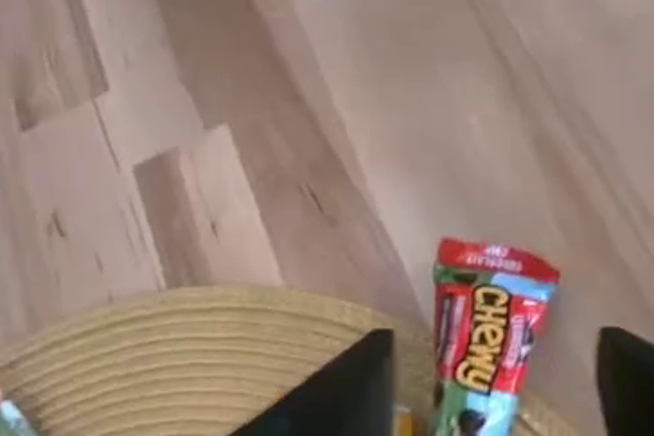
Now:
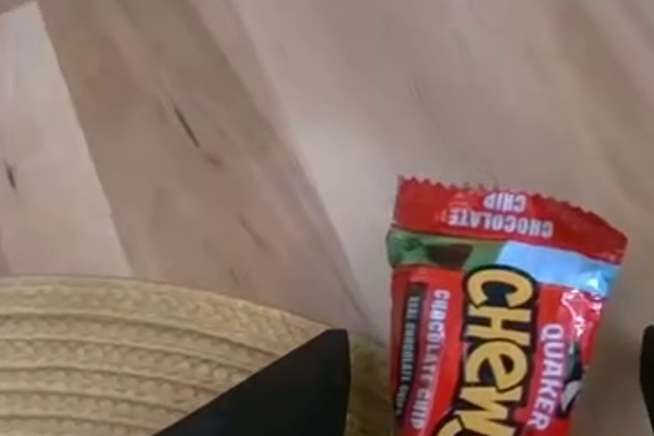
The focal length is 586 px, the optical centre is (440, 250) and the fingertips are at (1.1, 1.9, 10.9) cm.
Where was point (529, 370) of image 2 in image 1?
[504, 338]
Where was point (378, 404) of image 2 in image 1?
[427, 352]
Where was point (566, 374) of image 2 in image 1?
[524, 340]
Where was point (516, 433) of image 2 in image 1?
[497, 368]
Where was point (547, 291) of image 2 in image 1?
[515, 298]
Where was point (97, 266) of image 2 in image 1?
[263, 279]
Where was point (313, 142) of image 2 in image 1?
[389, 210]
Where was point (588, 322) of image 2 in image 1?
[536, 314]
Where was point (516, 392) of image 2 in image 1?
[497, 348]
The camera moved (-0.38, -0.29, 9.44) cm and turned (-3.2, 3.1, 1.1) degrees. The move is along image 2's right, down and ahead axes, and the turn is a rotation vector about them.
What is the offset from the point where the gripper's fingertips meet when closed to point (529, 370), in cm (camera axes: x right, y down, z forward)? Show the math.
Same point in image 1: (504, 338)
Lens distortion: small
Without the rotation = (504, 338) rotated by (3.2, -3.1, -1.1) degrees = (473, 304)
Parallax in y = 304 - 370 = -66 px
Pixels from centre = 304 - 250 = 54 px
Depth = (focal length * move down - pixels from centre * move ahead) / parallax = (586 * (-0.29) - 54 * 9.44) / (-66) = (-169.94 - 509.76) / (-66) = -679.7 / (-66) = 10.3 cm
Right of the camera = (x - centre x) * depth / focal length = (529 - 440) * 10.3 / 586 = 1.6 cm
Down from the camera = (y - centre y) * depth / focal length = (370 - 250) * 10.3 / 586 = 2.1 cm
From the fingertips = (right, down, depth) - fingertips = (1.6, 2.1, 10.3) - (1.1, 1.9, 10.9) = (0.5, 0.2, -0.6) cm
If I closed now, would that point be between the fingertips? yes
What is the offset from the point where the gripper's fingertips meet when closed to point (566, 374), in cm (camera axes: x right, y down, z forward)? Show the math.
Same point in image 1: (524, 340)
Lens distortion: small
Without the rotation = (524, 340) rotated by (3.2, -3.1, -1.1) degrees = (493, 305)
Parallax in x = 493 - 566 = -73 px
Pixels from centre = 493 - 440 = 53 px
Depth = (focal length * move right - pixels from centre * move ahead) / parallax = (586 * (-0.38) - 53 * 9.44) / (-73) = (-222.68 - 500.32) / (-73) = -723 / (-73) = 9.9 cm
Right of the camera = (x - centre x) * depth / focal length = (566 - 440) * 9.9 / 586 = 2.1 cm
Down from the camera = (y - centre y) * depth / focal length = (374 - 250) * 9.9 / 586 = 2.1 cm
From the fingertips = (right, down, depth) - fingertips = (2.1, 2.1, 9.9) - (1.1, 1.9, 10.9) = (1.0, 0.2, -1.0) cm
If I closed now, would that point be between the fingertips? yes
